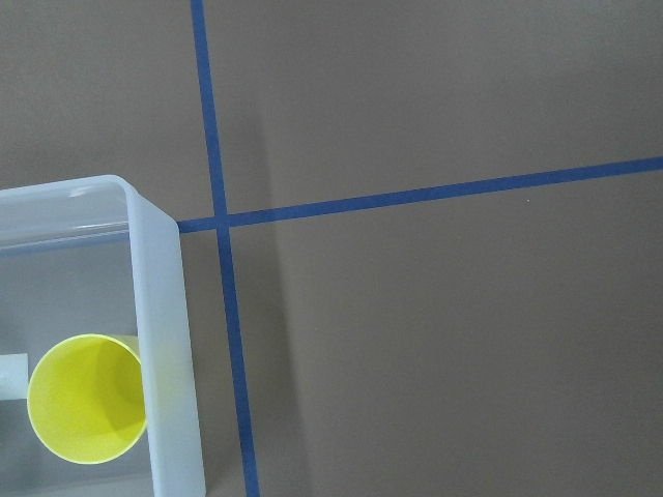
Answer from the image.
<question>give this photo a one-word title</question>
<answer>tabletop</answer>
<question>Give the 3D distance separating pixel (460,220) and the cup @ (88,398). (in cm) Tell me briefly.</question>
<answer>Pixel (460,220) and the cup @ (88,398) are 30.4 cm apart.</answer>
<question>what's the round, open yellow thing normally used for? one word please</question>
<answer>drinking</answer>
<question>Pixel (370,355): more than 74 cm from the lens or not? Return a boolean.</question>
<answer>False</answer>
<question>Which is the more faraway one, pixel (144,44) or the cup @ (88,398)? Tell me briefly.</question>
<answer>From the camera's viewpoint, the farther of pixel (144,44) and the cup @ (88,398) is pixel (144,44).</answer>
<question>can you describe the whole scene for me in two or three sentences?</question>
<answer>a plain grey-brown surface is marked with two dark blue lines that cross each other. at the left edge, partly out of frame, there's a whitish plastic bin with a bright yellow cup inside and a small white piece next to it. the rest of the surface is empty.</answer>
